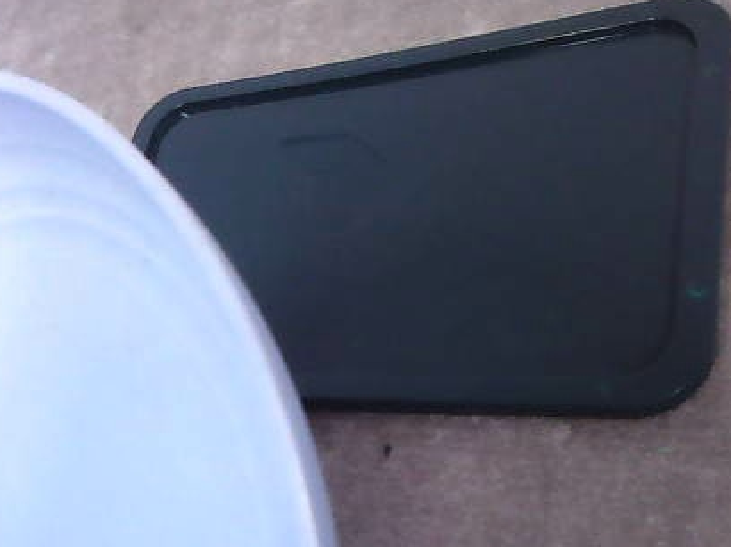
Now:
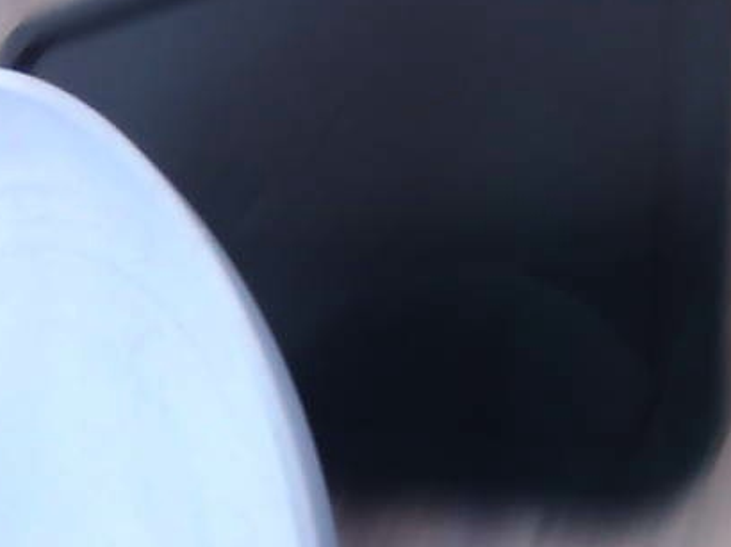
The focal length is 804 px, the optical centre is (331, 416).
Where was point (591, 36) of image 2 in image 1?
[632, 123]
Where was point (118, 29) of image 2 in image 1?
[271, 98]
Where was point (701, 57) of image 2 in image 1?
[705, 135]
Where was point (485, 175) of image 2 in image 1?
[553, 196]
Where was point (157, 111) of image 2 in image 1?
[296, 149]
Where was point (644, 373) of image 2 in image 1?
[660, 313]
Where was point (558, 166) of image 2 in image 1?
[606, 193]
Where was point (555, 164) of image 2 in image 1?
[604, 191]
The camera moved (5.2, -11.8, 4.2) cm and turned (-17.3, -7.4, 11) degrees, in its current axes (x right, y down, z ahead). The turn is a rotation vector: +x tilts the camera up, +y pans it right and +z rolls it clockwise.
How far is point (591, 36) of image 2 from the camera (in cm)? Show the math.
Match in image 1: (632, 123)
Lens distortion: small
Without the rotation = (632, 123) rotated by (17.3, 7.4, -11) degrees = (727, -312)
Parallax in y = -312 − 36 = -348 px
Pixels from centre = -312 − 416 = -728 px
Depth = (focal length × move down − pixels from centre × move ahead) / parallax = (804 × (-11.8) − (-728) × 4.2) / (-348) = (-9487.2 − (-3057.6)) / (-348) = -6429.6 / (-348) = 18.5 cm
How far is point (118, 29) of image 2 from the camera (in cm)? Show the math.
Match in image 1: (271, 98)
Lens distortion: small
Without the rotation = (271, 98) rotated by (17.3, 7.4, -11) degrees = (277, -216)
Parallax in y = -216 − 29 = -245 px
Pixels from centre = -216 − 416 = -632 px
Depth = (focal length × move down − pixels from centre × move ahead) / parallax = (804 × (-11.8) − (-632) × 4.2) / (-245) = (-9487.2 − (-2654.4)) / (-245) = -6832.8 / (-245) = 27.9 cm
